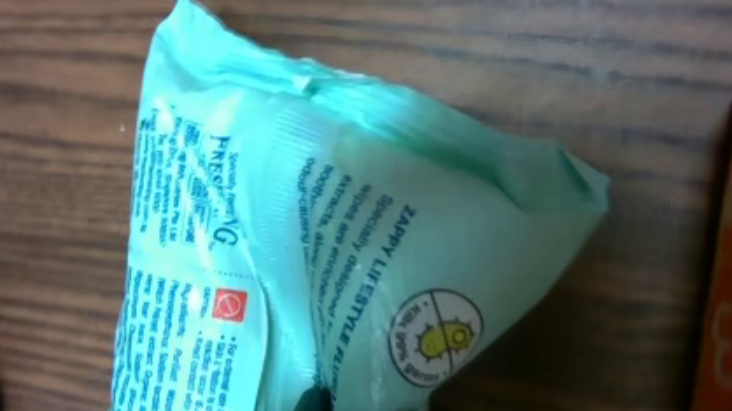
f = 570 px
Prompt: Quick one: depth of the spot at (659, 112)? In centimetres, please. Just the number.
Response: 9.9

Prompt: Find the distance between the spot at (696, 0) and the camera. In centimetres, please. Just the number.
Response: 9.7

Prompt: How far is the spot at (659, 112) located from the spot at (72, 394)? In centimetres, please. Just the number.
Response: 13.6

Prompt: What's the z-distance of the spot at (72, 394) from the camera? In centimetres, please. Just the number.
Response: 12.9

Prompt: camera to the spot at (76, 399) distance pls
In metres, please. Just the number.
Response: 0.129

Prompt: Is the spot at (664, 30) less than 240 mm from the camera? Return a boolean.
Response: True

